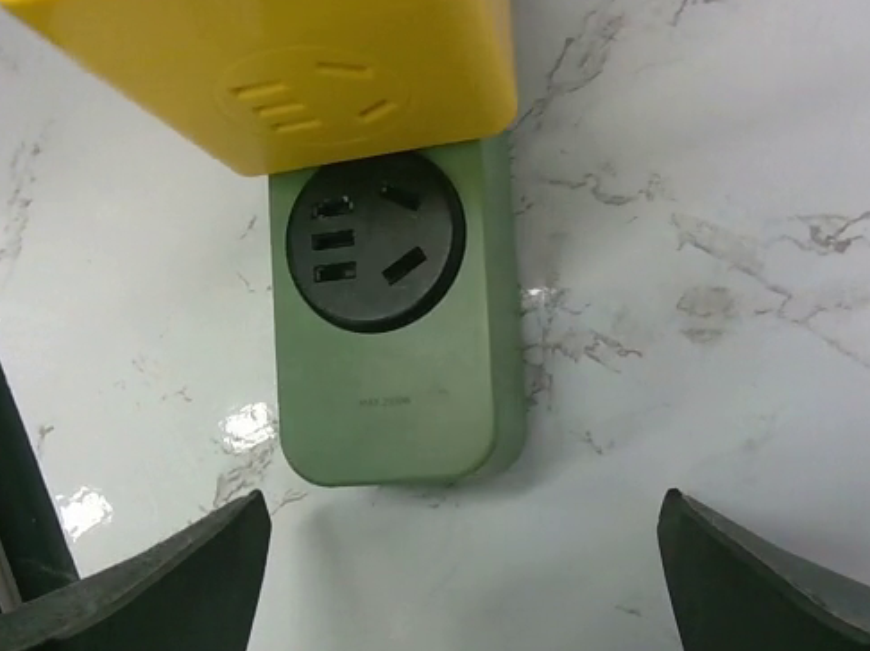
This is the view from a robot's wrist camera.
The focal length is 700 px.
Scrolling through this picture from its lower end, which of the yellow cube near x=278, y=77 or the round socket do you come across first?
the round socket
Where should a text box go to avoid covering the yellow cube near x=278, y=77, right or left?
right
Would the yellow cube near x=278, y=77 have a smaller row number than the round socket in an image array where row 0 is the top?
yes
